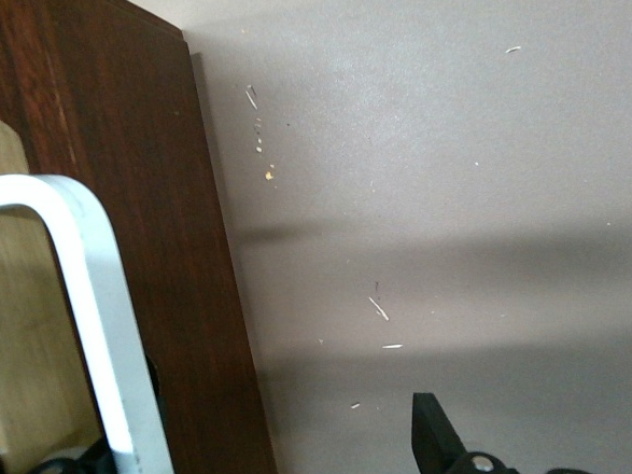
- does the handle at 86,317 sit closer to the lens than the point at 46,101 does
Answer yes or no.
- Yes.
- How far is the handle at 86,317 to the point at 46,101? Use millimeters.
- Roughly 88 mm.
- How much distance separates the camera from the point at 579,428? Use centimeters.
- I'd estimate 21.9 cm.
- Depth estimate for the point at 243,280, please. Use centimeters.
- That's 26.4 cm.
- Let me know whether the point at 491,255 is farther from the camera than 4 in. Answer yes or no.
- Yes.
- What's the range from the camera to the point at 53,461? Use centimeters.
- 10.3 cm.
